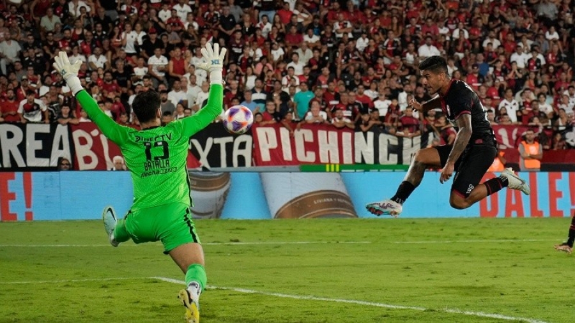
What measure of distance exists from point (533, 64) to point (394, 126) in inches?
298

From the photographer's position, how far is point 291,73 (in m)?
26.1

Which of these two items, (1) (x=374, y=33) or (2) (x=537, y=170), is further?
(1) (x=374, y=33)

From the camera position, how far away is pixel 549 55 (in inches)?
1222

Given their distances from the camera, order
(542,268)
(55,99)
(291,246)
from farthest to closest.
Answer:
1. (55,99)
2. (291,246)
3. (542,268)

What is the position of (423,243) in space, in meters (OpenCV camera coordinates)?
(2.45, 1.48, 16.67)

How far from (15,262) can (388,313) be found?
6.85m

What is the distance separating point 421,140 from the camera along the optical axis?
80.9ft

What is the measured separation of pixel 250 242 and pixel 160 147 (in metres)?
9.26

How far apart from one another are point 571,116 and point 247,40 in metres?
10.2

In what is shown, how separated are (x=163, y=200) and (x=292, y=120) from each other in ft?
53.8

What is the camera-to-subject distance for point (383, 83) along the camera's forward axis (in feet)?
88.3

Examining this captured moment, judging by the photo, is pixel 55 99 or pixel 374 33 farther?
pixel 374 33

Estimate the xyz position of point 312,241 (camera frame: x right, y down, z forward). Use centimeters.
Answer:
(46, 147, 1689)

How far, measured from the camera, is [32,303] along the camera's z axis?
9.45 meters

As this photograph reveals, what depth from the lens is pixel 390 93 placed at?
2703 centimetres

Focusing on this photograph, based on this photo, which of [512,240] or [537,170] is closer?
[512,240]

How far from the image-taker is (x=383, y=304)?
30.7ft

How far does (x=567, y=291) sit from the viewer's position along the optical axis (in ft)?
34.0

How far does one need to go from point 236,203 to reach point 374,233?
4.30m

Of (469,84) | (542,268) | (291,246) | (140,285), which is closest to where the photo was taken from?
(140,285)

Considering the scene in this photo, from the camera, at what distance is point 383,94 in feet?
86.6

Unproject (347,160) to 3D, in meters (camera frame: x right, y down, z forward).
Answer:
(1.57, -0.02, 24.02)
